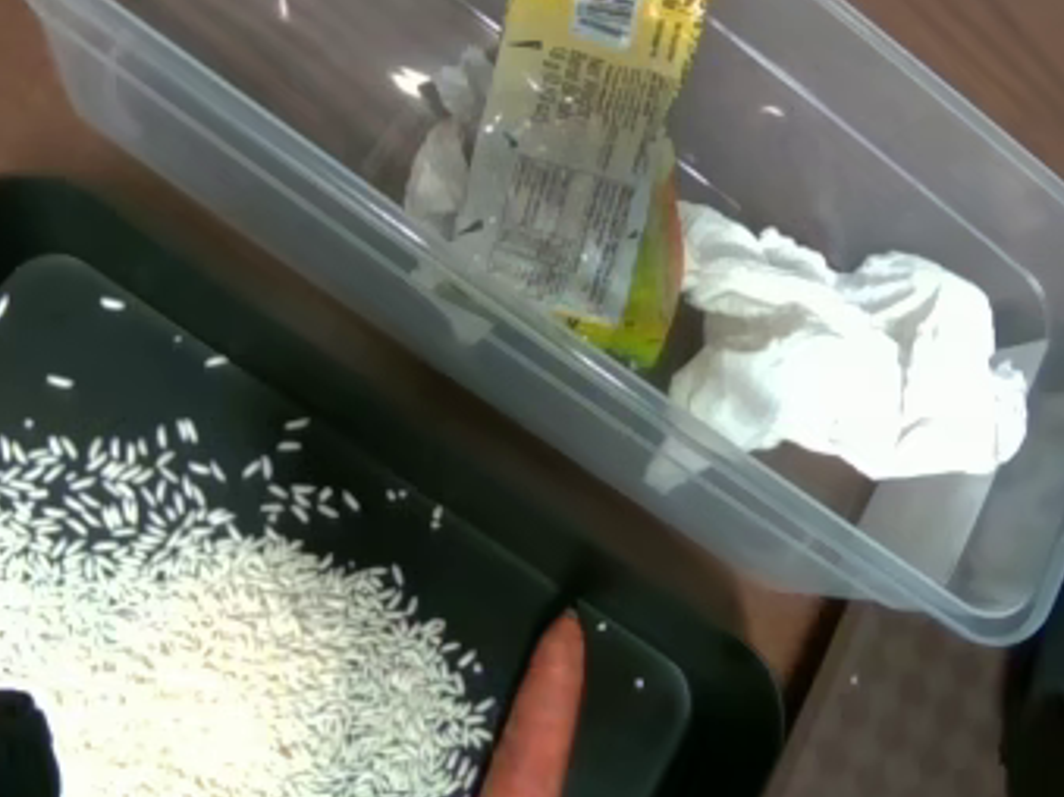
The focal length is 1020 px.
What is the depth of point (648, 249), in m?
0.290
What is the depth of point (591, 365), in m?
0.237
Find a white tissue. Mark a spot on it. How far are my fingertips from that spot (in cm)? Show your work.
Where the fingertips would meet: at (515, 742), depth ≈ 9.5 cm
White tissue: at (842, 365), depth ≈ 30.6 cm
Ahead = object depth − fingertip depth = 30.6 − 9.5 = 21.1 cm
Right of the fingertips ≈ 9.6 cm
Down from the fingertips ≈ -3.8 cm
Distance = √(ahead² + right² + down²) = √(21.1² + 9.6² + (-3.8)²) = 23.5 cm
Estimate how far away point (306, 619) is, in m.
0.297
